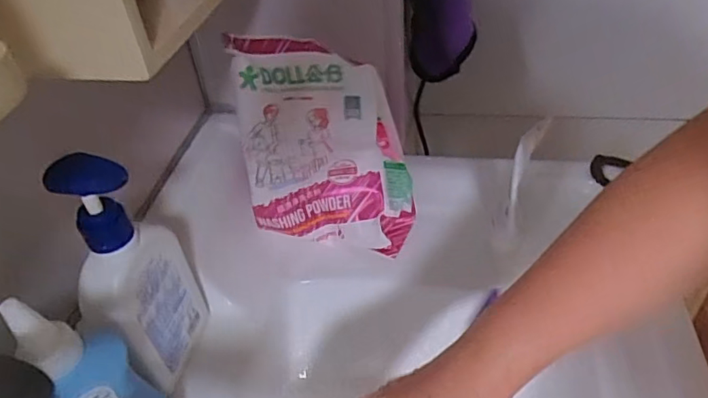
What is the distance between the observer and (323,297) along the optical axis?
515 mm

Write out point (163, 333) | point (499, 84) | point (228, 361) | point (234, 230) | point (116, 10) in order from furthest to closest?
1. point (499, 84)
2. point (234, 230)
3. point (228, 361)
4. point (163, 333)
5. point (116, 10)

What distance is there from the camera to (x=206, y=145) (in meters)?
0.56

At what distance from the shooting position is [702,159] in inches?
11.08

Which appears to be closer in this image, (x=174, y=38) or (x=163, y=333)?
(x=174, y=38)

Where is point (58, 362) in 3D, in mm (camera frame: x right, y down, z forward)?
(-163, 90, 296)

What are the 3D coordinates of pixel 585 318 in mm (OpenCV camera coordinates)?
(127, 66, 293)

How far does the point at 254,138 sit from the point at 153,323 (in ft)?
0.57

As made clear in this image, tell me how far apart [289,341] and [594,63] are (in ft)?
2.07

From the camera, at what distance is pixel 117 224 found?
358 millimetres

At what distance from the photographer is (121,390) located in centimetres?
33.3

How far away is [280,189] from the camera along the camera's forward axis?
19.91 inches

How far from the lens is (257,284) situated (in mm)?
510

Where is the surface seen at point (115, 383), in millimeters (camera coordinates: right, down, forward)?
(-146, 113, 329)

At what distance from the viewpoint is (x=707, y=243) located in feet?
0.95

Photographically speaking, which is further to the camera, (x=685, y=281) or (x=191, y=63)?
(x=191, y=63)

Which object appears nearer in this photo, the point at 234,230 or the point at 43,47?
the point at 43,47

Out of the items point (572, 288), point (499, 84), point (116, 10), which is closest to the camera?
point (116, 10)

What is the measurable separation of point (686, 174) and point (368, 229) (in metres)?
0.29

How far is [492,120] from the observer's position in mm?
851

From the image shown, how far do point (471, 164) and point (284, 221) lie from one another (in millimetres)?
219

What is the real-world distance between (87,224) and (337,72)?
0.22 metres

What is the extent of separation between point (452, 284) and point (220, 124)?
30.2 centimetres
